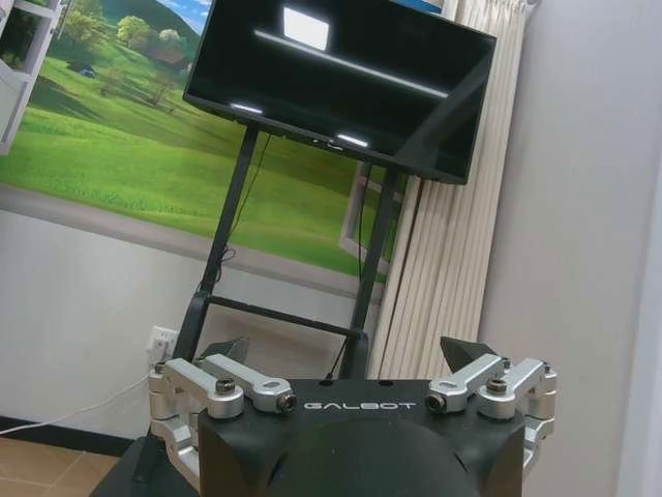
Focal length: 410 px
3D dist the surface at [30, 95] to the surface at [513, 335]	1.81 meters
the surface at [158, 276] depth estimate	1.40 meters
the surface at [515, 265] z-depth	1.40 meters
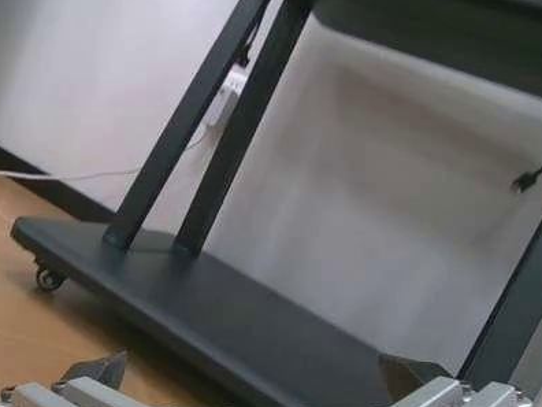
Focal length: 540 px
3D dist the surface at [460, 199] to the surface at [367, 60]	0.31 meters
the surface at [519, 188] depth estimate	0.77 meters
the surface at [460, 199] z-depth	0.95 meters
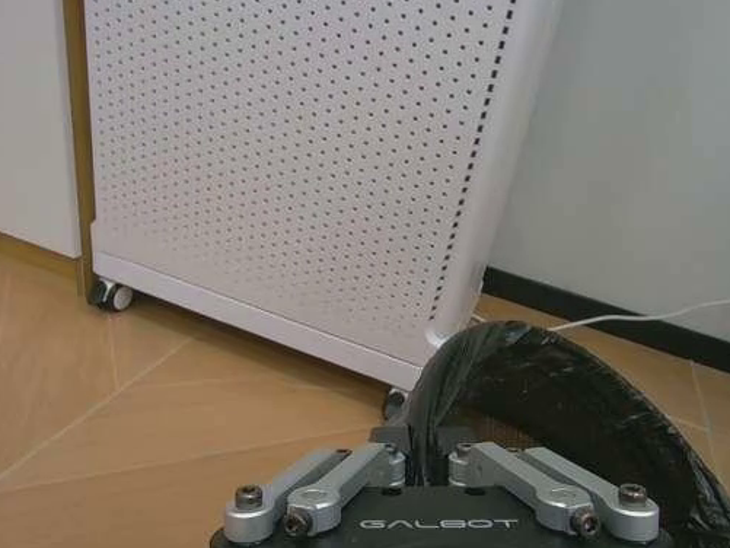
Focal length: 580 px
3D dist the surface at [229, 282] to the surface at [216, 357]	0.12 meters
the surface at [210, 264] depth estimate	0.80 meters
the surface at [115, 28] z-depth	0.73 meters
